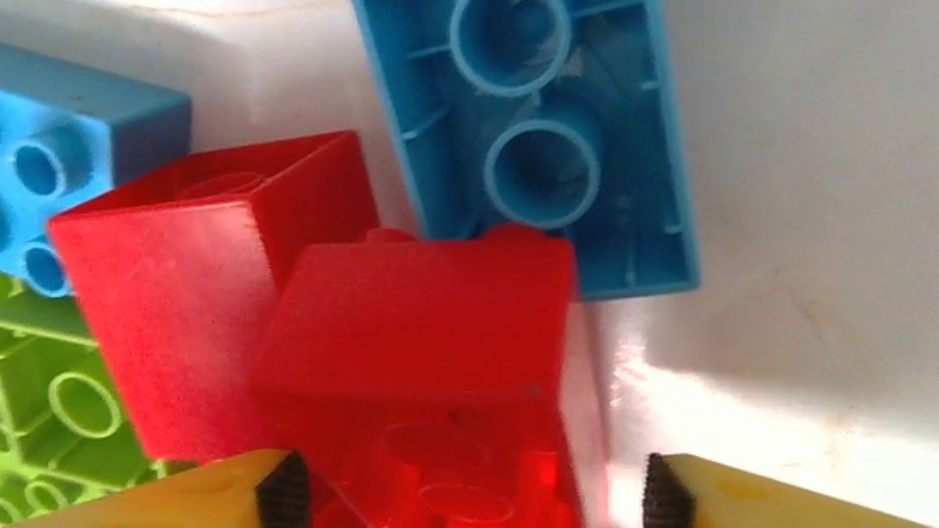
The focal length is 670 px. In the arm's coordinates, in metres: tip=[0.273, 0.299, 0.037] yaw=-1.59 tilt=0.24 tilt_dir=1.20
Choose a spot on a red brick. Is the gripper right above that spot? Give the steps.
Red brick: pixel (437, 397)
Where the gripper would land: (508, 386)
Gap right in the image ≈ 0.000 m
Gap up in the image ≈ 0.029 m
Image right, in the arm's axes = (cos(yaw), sin(yaw)) = (cos(-1.59), sin(-1.59)) = (-0.019, -1.000)
Image up, in the arm's axes = (-sin(yaw), cos(yaw)) = (1.000, -0.019)
Move = gap right × image right + gap up × image up = 0.000 × (-0.019, -1.000) + 0.029 × (1.000, -0.019) = (0.029, -0.001) m
New position = tip + move = (0.273, 0.299) + (0.029, -0.001) = (0.302, 0.298) m
Length of the move = √(0.029² + (-0.001)²) = 0.029 m
Lined up (within 0.02 m)? 0.029 ≥ 0.02, so no
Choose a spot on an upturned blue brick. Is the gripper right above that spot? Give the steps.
Upturned blue brick: pixel (513, 55)
Where the gripper would land: (508, 386)
Gap right in the image ≈ 0.002 m
Gap up in the image ≈ 0.057 m
Image right, in the arm's axes = (cos(yaw), sin(yaw)) = (cos(-1.59), sin(-1.59)) = (-0.019, -1.000)
Image up, in the arm's axes = (-sin(yaw), cos(yaw)) = (1.000, -0.019)
Move = gap right × image right + gap up × image up = 0.002 × (-0.019, -1.000) + 0.057 × (1.000, -0.019) = (0.057, -0.003) m
New position = tip + move = (0.273, 0.299) + (0.057, -0.003) = (0.330, 0.296) m
Length of the move = √(0.057² + (-0.003)²) = 0.057 m
Lined up (within 0.02 m)? 0.057 ≥ 0.02, so no
